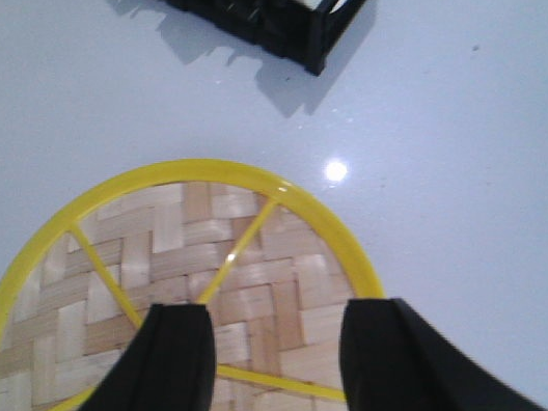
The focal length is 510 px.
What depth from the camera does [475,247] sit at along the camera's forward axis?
1.346 feet

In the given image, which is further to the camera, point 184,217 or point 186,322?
point 184,217

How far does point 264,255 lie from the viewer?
254 millimetres

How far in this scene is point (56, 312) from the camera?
10.15 inches

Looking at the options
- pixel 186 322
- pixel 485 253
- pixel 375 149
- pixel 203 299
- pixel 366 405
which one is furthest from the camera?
pixel 375 149

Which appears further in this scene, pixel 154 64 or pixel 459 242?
pixel 154 64

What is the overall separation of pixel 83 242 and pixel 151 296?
51 mm

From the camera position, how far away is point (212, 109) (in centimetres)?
47.3

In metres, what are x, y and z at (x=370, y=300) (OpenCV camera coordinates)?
(0.021, 0.021, 0.114)

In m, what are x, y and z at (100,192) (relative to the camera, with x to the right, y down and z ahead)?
(-0.096, -0.007, 0.281)

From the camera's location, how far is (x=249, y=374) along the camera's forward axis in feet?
0.766

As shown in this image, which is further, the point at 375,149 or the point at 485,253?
the point at 375,149

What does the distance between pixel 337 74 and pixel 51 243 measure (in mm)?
307

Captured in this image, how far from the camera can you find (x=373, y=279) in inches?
10.09

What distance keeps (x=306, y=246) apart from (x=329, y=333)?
4.4 cm

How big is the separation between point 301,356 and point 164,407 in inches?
6.60

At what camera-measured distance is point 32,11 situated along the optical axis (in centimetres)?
52.8

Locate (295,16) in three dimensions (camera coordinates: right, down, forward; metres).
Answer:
(0.020, -0.175, 0.474)

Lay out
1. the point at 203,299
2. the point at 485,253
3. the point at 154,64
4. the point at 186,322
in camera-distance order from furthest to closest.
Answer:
the point at 154,64
the point at 485,253
the point at 203,299
the point at 186,322

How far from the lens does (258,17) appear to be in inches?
18.81

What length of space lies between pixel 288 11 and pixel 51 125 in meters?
0.244

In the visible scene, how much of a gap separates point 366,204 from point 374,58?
0.148 m

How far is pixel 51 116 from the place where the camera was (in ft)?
1.572
